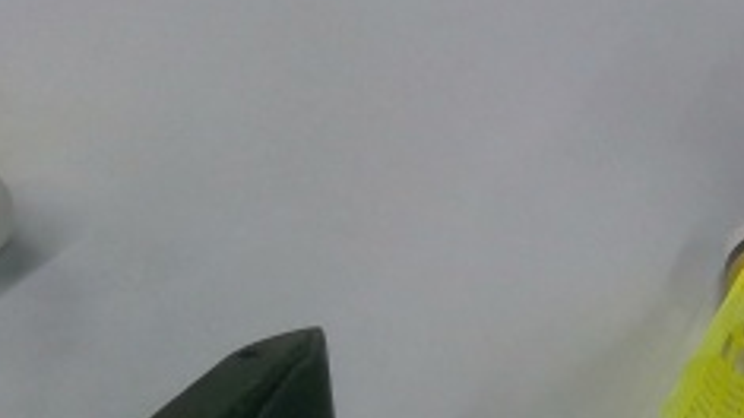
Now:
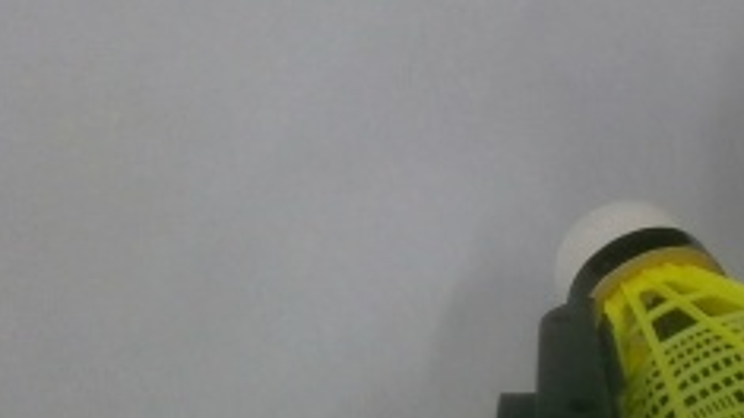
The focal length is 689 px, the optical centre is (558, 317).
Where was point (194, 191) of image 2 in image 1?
[486, 165]
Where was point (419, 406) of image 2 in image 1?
[626, 320]
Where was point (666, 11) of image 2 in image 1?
out of view
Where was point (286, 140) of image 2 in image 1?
[542, 141]
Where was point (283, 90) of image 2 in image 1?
[539, 107]
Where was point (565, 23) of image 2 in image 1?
[735, 82]
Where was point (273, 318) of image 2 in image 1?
[536, 251]
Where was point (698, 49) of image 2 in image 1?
out of view
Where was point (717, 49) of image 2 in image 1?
out of view
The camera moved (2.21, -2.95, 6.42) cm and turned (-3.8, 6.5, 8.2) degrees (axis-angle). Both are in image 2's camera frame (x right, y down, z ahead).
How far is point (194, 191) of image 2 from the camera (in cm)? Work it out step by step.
In image 1: (486, 165)
Lens distortion: small
Corrected for the turn = (486, 165) rotated by (3.8, -6.5, -8.2) degrees = (379, 131)
Parallax in x = 379 - 194 = 185 px
Pixels from centre = 379 - 558 = -179 px
Depth = (focal length · move right - pixels from centre · move ahead) / parallax = (689 · 2.21 - (-179) · 6.42) / 185 = (1522.69 - (-1149.18)) / 185 = 2671.87 / 185 = 14.4 cm
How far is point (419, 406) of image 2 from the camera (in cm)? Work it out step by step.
In image 1: (626, 320)
Lens distortion: small
Corrected for the turn = (626, 320) rotated by (3.8, -6.5, -8.2) degrees = (544, 270)
Parallax in y = 270 - 406 = -136 px
Pixels from centre = 270 - 317 = -47 px
Depth = (focal length · move down - pixels from centre · move ahead) / parallax = (689 · (-2.95) - (-47) · 6.42) / (-136) = (-2032.55 - (-301.74)) / (-136) = -1730.81 / (-136) = 12.7 cm
